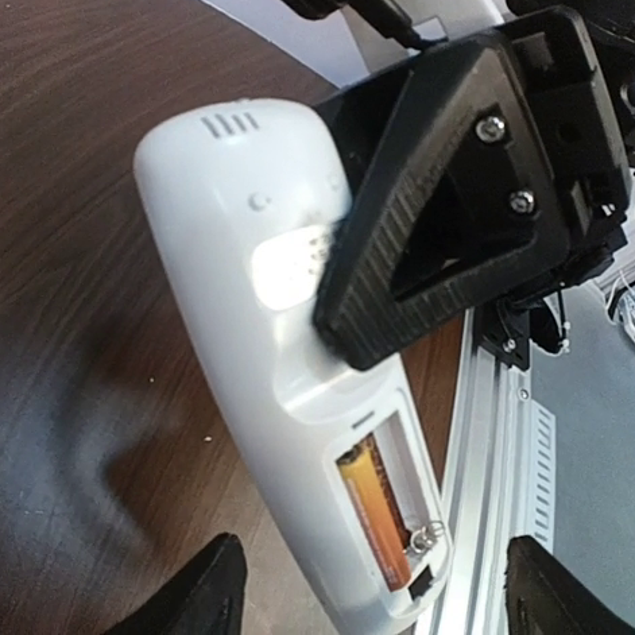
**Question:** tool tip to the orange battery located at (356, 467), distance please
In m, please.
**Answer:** 0.023 m

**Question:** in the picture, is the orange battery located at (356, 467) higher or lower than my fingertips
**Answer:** higher

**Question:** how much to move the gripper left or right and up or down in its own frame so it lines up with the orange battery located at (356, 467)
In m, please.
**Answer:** 0.004 m to the left, 0.020 m up

